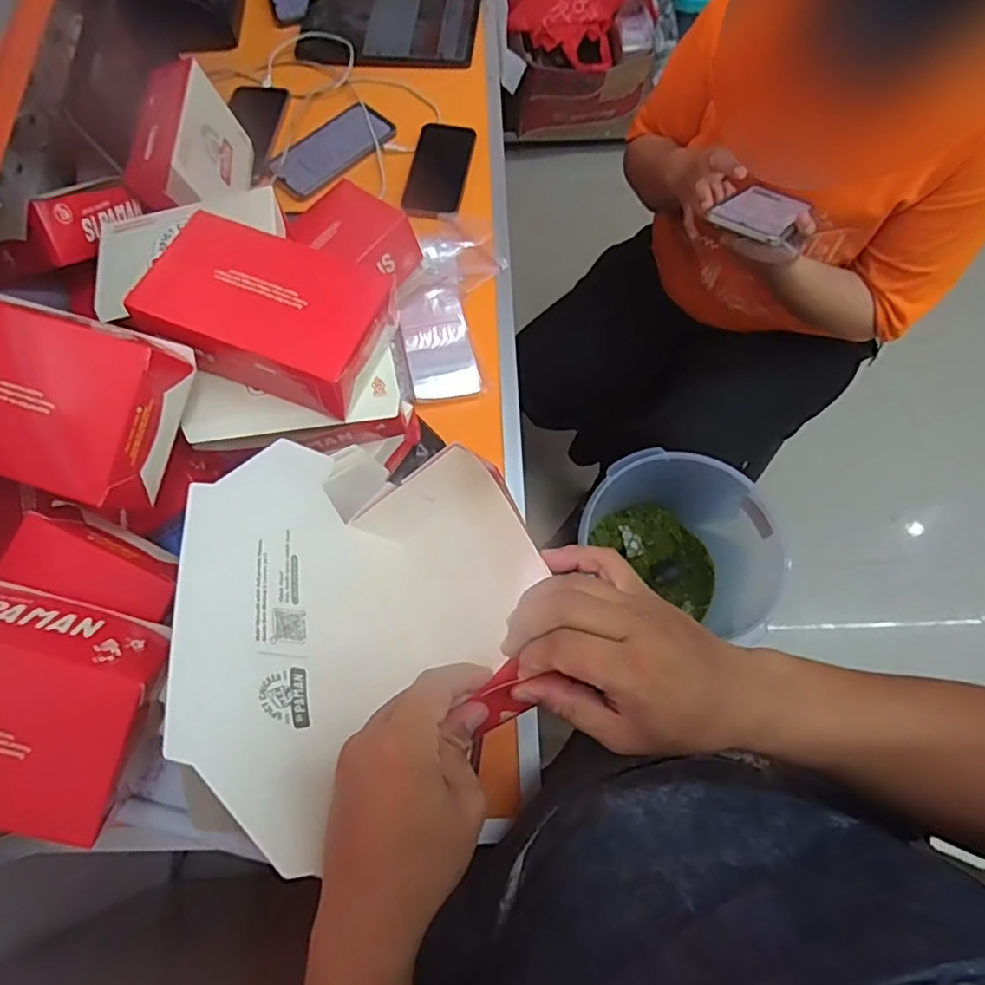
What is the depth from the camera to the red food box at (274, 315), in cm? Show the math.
Edge pixels: (147, 269), (371, 352)
Real size across the line of sight ~ 19.3 cm
Size in the image = sqrt((371 - 147)**2 + (352 - 269)**2) = 239 px
Focal length ~ 610 px
Distance = focal length * real size / size in the image = 610 * 19.3 / 239 = 49.3 cm
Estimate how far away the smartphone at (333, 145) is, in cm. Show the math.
Edge pixels: (281, 185), (380, 115)
Real size across the line of sight ~ 15.8 cm
Size in the image = sqrt((380 - 281)**2 + (185 - 115)**2) = 121 px
Distance = focal length * real size / size in the image = 610 * 15.8 / 121 = 79.7 cm
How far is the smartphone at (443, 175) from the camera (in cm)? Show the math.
Edge pixels: (450, 125), (427, 216)
Real size across the line of sight ~ 12.1 cm
Size in the image = sqrt((450 - 427)**2 + (216 - 125)**2) = 94 px
Distance = focal length * real size / size in the image = 610 * 12.1 / 94 = 78.5 cm
